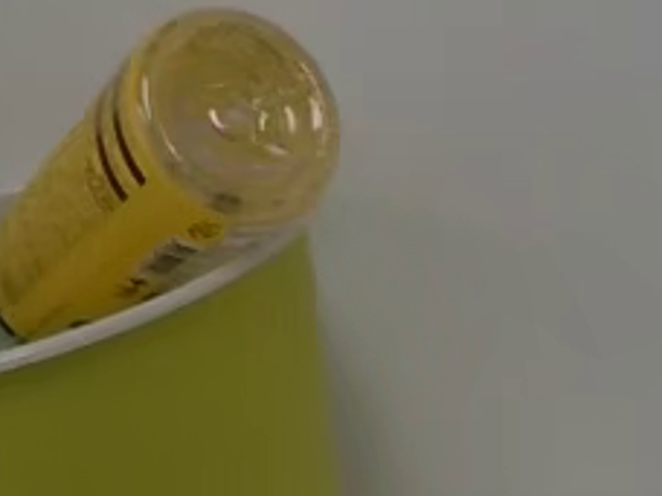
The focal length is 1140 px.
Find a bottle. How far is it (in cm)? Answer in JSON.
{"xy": [198, 137], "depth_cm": 29.2}
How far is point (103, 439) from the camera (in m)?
0.300
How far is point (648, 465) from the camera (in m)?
0.523
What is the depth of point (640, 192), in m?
0.477
